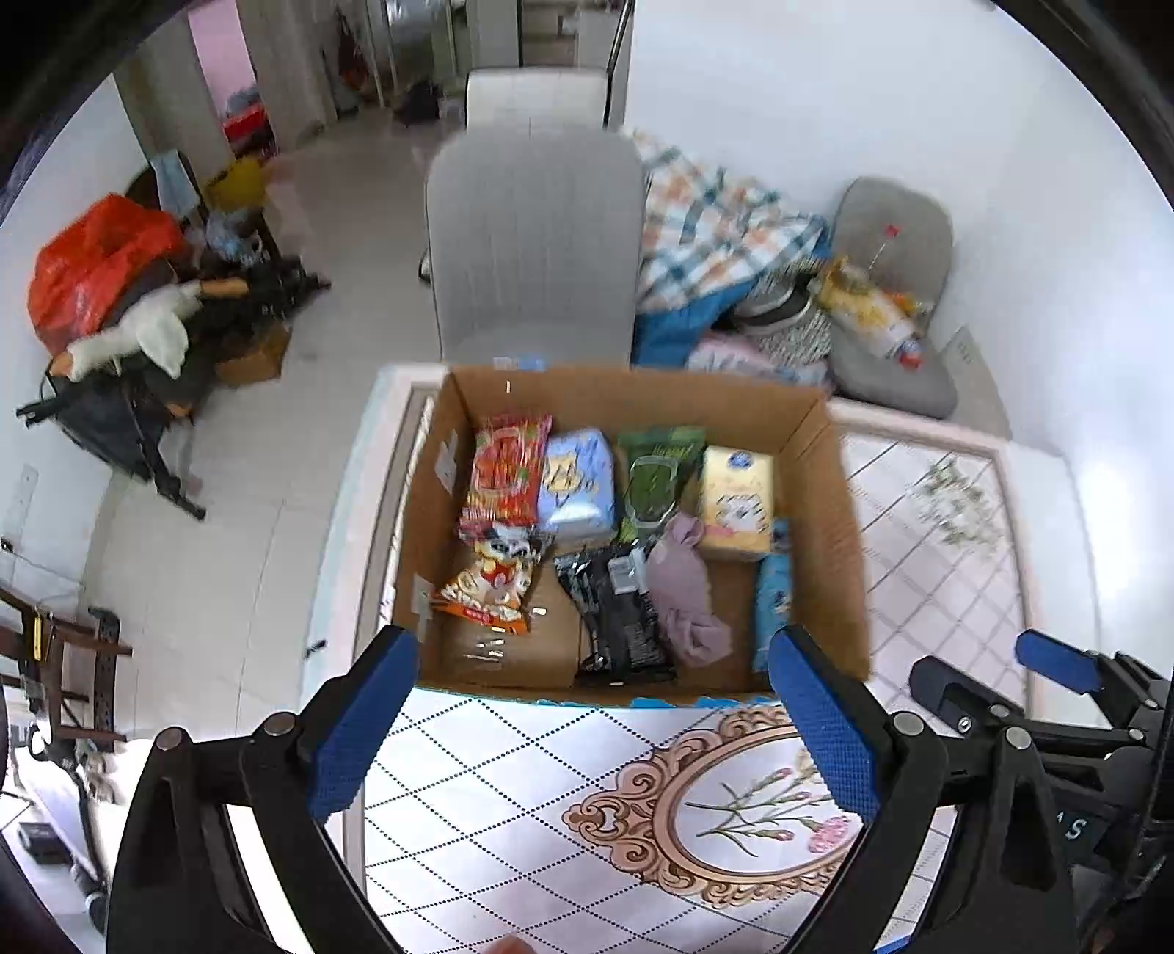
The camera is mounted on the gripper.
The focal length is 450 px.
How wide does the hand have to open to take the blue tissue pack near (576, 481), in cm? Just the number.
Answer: 6.6
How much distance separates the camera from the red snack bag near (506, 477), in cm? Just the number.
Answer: 36.9
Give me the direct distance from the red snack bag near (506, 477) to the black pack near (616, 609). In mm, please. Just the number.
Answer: 140
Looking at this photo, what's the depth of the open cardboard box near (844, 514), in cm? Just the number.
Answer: 30.9
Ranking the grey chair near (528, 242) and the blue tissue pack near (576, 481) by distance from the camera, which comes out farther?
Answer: grey chair
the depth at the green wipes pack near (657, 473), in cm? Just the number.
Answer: 37.0
